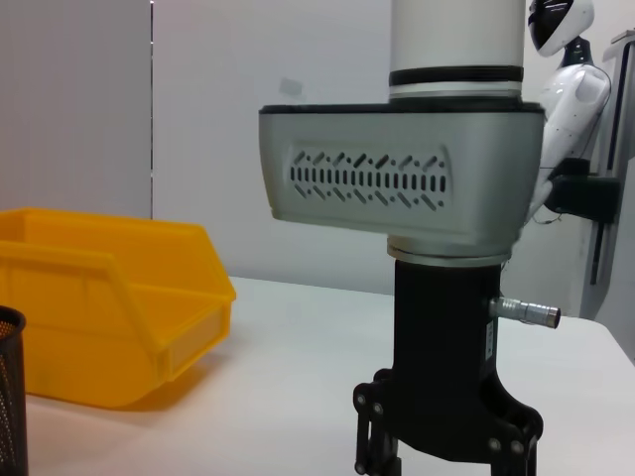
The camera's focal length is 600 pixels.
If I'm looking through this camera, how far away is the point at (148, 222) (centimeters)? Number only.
54.4
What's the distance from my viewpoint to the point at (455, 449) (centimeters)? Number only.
23.6
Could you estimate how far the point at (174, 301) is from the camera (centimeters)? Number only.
54.1
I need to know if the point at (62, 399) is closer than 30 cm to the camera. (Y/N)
N
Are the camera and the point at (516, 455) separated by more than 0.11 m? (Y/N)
Y
